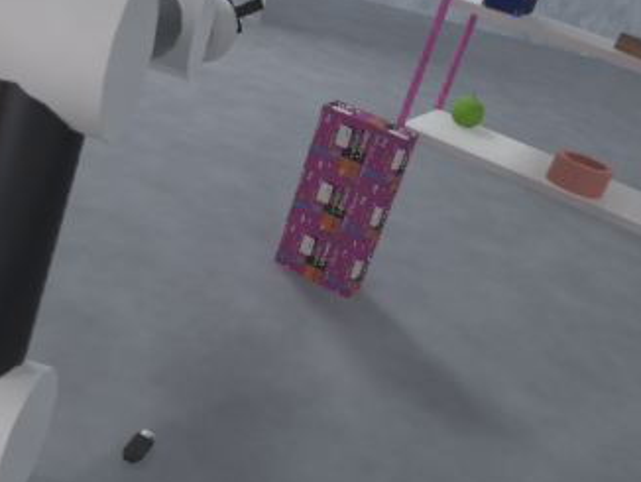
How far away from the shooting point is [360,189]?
0.755 metres

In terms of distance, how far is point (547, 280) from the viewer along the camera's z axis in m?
1.006

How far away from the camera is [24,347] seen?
337 mm

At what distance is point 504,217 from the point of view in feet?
3.869

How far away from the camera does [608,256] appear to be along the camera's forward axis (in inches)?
45.68

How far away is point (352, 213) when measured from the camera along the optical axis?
76.5 cm

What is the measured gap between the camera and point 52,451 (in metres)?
0.483

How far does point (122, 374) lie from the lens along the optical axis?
22.61 inches

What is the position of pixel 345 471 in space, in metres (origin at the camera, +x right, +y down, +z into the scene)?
(0.017, 0.169, 0.557)

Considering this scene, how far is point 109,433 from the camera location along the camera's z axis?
514 millimetres
